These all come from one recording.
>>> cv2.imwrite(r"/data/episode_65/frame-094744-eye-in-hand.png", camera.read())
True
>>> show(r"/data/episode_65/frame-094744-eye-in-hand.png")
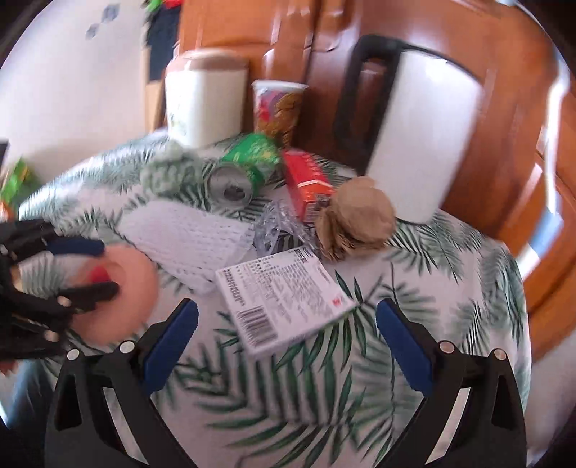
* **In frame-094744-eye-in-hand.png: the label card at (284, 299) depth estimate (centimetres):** 14.5
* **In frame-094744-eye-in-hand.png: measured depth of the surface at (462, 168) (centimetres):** 28.4
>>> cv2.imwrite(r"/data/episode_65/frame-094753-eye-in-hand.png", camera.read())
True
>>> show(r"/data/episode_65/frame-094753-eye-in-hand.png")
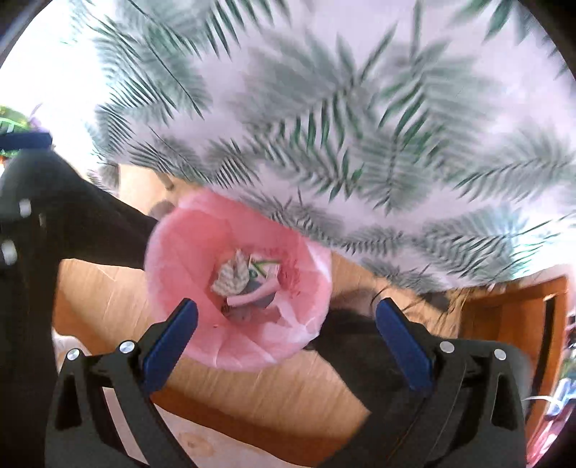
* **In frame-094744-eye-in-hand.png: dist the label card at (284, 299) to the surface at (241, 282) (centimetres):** 3.3
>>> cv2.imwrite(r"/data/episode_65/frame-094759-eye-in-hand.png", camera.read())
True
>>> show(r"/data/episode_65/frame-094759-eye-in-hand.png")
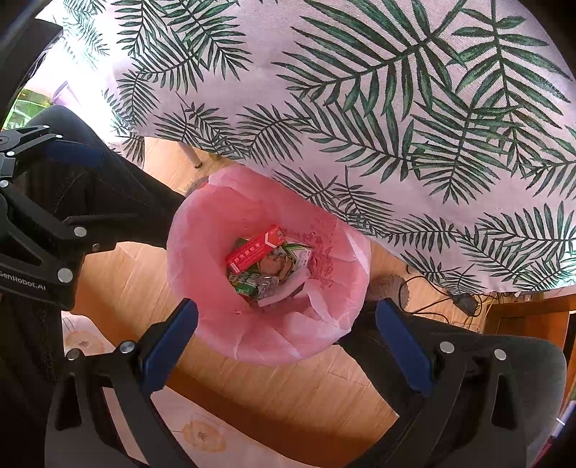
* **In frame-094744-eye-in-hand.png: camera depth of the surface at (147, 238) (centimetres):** 17.5
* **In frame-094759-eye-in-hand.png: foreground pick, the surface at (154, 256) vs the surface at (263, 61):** surface at (263, 61)
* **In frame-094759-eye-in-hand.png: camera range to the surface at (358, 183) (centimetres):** 21.6
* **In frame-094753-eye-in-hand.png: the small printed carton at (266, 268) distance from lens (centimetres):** 56.3
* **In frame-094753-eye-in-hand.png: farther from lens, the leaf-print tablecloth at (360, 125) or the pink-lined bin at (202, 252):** pink-lined bin
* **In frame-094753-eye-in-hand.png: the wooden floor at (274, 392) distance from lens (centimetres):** 53.4
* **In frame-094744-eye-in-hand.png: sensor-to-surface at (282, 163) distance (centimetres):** 29.9
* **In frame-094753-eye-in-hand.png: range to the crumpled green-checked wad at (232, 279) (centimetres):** 54.1
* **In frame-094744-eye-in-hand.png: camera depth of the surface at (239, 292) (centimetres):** 14.5
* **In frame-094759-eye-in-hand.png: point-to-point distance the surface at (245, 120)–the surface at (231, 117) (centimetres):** 1.9
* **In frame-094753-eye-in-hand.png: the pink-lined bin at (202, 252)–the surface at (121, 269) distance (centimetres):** 37.8
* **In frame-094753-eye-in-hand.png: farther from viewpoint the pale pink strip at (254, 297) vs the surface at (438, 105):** pale pink strip at (254, 297)
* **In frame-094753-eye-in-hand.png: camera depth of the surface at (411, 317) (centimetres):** 61.7
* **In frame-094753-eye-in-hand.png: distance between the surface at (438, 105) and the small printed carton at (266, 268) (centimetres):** 52.0
